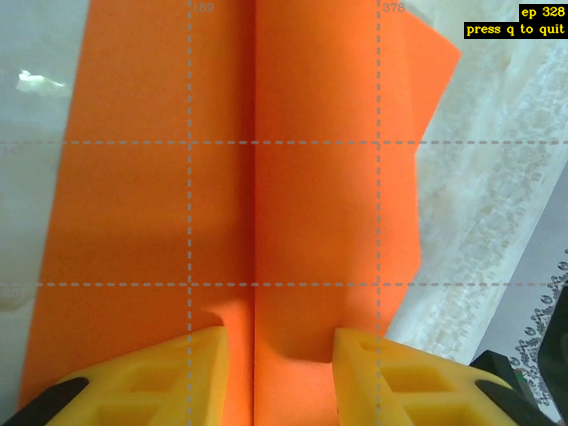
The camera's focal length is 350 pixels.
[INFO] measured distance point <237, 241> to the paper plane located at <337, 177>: 2.9 cm
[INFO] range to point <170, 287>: 7.4 cm
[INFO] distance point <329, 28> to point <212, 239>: 5.2 cm
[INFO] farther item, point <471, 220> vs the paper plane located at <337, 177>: point <471, 220>
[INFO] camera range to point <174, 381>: 7.0 cm
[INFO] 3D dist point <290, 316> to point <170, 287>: 3.3 cm
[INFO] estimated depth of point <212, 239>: 7.8 cm
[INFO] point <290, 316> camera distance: 9.2 cm
